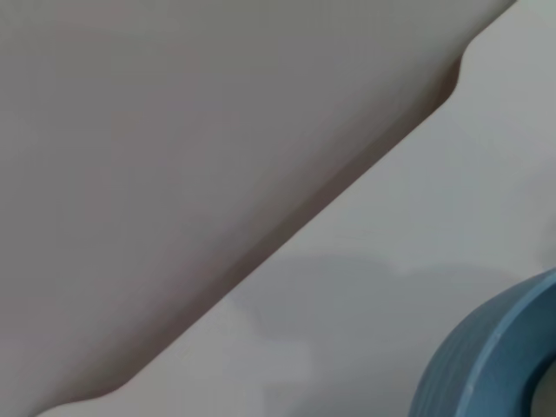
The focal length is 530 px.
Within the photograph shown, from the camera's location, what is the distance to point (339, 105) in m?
0.357

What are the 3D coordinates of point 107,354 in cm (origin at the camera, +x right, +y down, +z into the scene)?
(-11.0, 9.7, 35.7)

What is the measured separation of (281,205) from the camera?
15.25 inches

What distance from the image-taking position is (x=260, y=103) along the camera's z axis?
301 millimetres

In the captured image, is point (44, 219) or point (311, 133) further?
point (311, 133)

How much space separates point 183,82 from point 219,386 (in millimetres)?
183

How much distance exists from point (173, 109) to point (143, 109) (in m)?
0.017

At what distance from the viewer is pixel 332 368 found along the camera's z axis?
0.317 metres

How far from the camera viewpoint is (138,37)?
220 millimetres

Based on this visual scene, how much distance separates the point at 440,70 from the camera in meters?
0.422

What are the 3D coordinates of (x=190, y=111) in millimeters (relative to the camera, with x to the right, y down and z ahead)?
(-41, -50, 267)

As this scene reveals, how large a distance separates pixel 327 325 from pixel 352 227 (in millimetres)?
70

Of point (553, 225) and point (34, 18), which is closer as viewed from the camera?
point (34, 18)

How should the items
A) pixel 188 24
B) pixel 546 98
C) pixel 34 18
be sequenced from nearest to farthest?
pixel 34 18 → pixel 188 24 → pixel 546 98

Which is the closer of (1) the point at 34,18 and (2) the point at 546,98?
(1) the point at 34,18

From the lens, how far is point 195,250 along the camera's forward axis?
350 mm

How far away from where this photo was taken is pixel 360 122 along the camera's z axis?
39.0cm

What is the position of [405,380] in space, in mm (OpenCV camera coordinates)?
(76, 98, 306)

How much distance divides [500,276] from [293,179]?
0.486 feet

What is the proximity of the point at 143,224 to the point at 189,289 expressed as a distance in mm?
90

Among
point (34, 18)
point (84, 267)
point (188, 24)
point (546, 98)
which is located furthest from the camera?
point (546, 98)

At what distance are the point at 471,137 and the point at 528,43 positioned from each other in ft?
0.318

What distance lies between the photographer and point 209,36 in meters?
0.246
